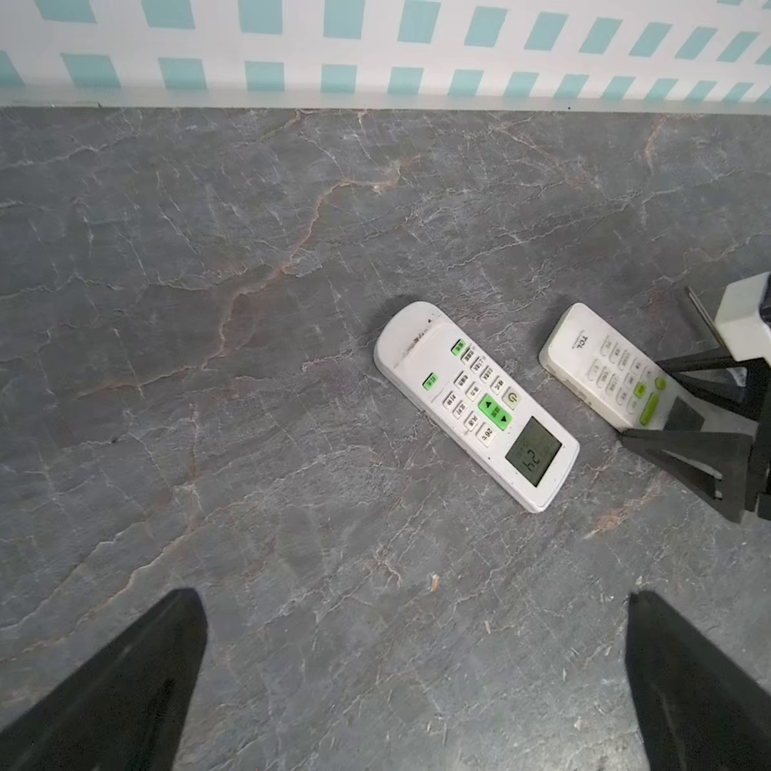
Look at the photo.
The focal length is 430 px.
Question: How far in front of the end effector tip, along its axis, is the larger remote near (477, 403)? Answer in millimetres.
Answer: 177 mm

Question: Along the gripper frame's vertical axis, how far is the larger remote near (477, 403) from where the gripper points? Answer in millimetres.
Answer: 53 mm down

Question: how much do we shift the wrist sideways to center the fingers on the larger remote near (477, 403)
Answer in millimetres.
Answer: 46 mm to the right

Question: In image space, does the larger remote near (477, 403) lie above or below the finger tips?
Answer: above

